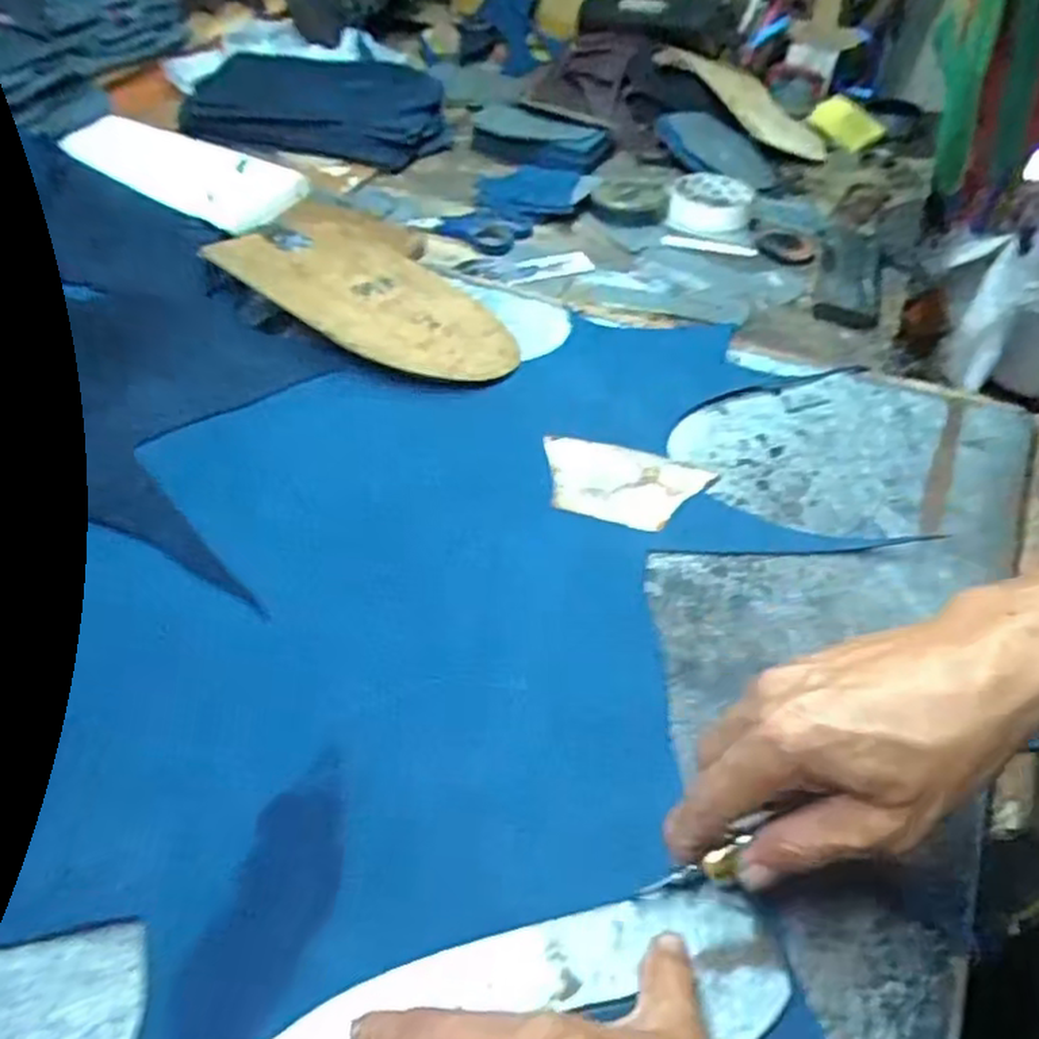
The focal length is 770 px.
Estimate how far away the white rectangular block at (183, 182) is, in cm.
77.0
